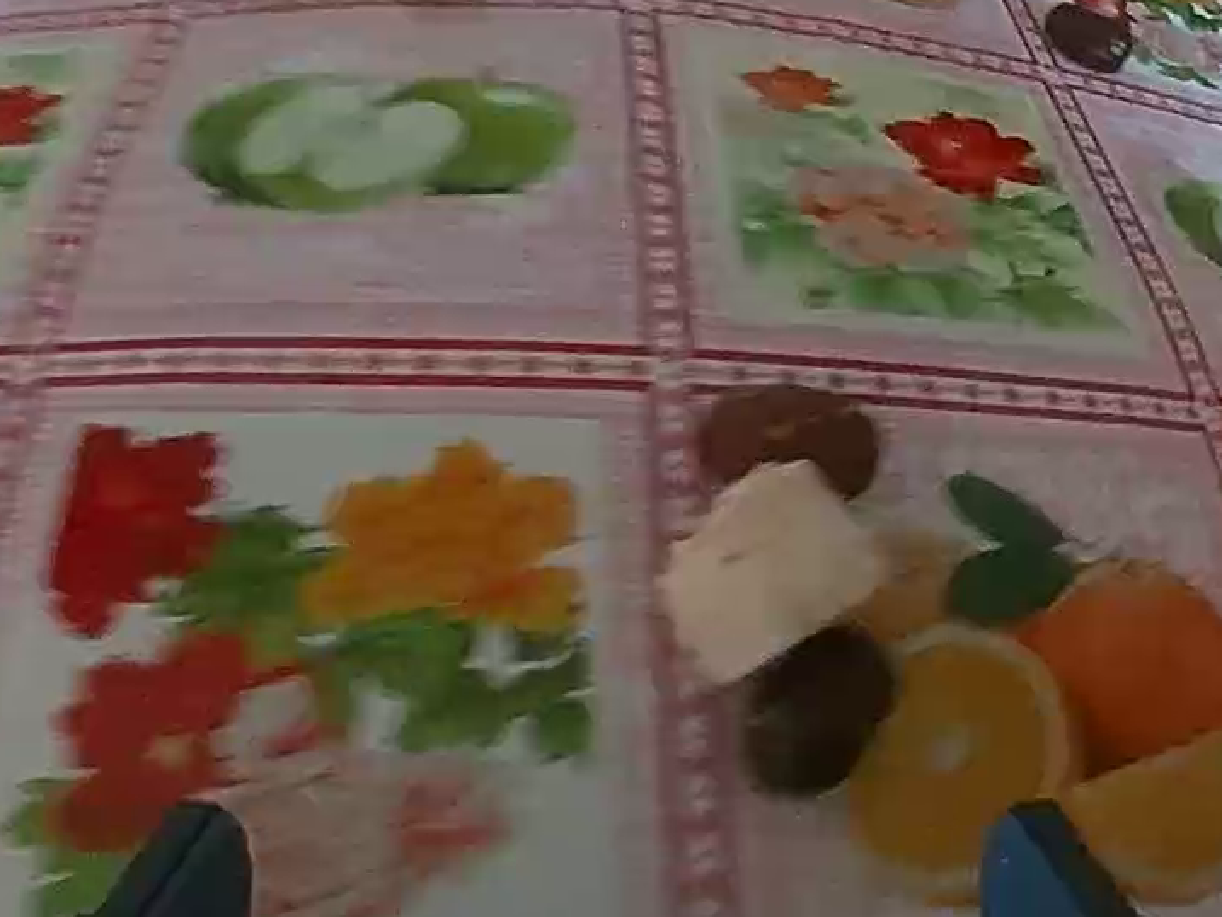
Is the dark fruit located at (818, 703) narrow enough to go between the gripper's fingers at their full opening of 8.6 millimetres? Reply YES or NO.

NO

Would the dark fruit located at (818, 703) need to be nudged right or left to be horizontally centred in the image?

left

